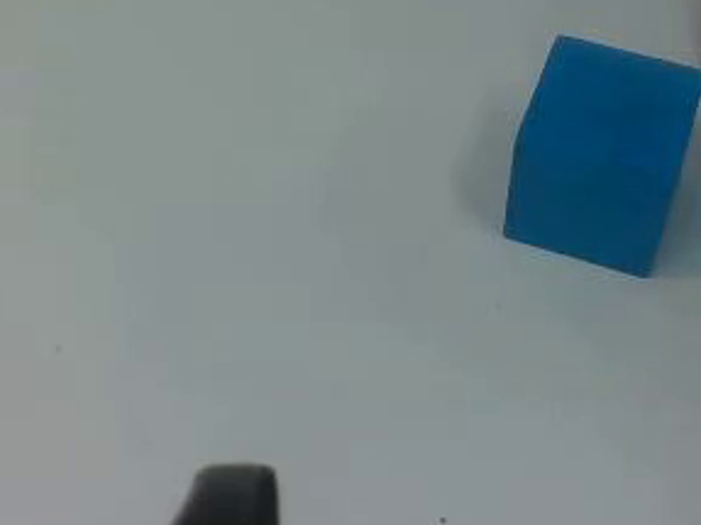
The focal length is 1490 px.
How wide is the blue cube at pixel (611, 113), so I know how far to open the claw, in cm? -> 4.9cm
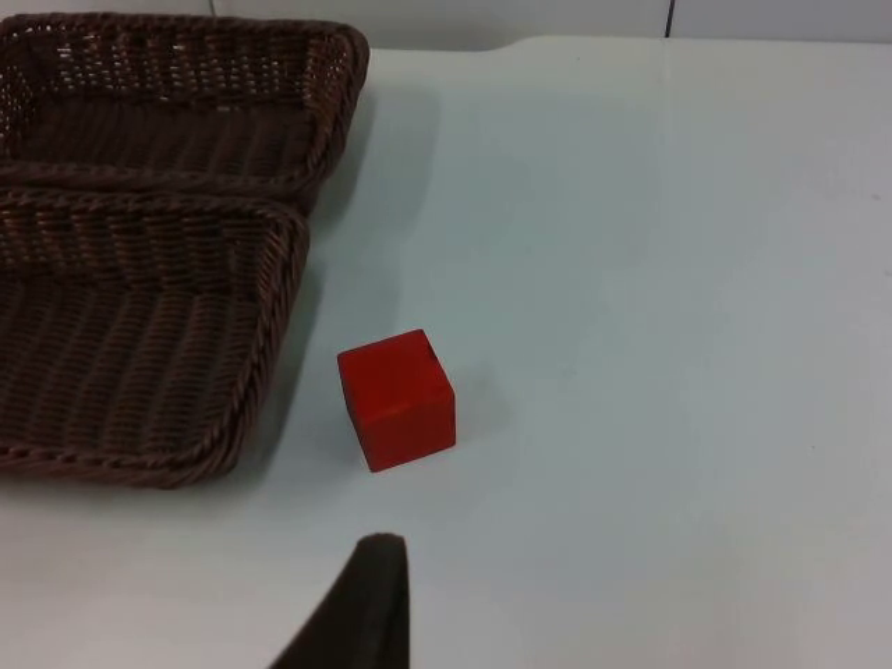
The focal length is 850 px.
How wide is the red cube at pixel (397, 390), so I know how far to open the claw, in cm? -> 5.2cm
